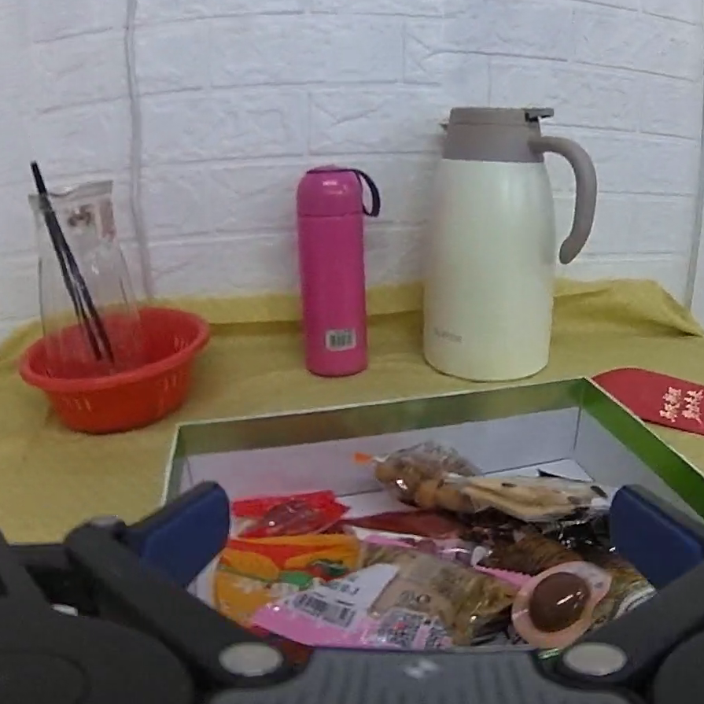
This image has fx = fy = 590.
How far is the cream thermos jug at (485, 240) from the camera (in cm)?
56.3
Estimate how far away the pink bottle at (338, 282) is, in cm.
57.3
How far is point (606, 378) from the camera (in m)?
0.565
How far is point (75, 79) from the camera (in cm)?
47.9
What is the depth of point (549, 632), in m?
0.214
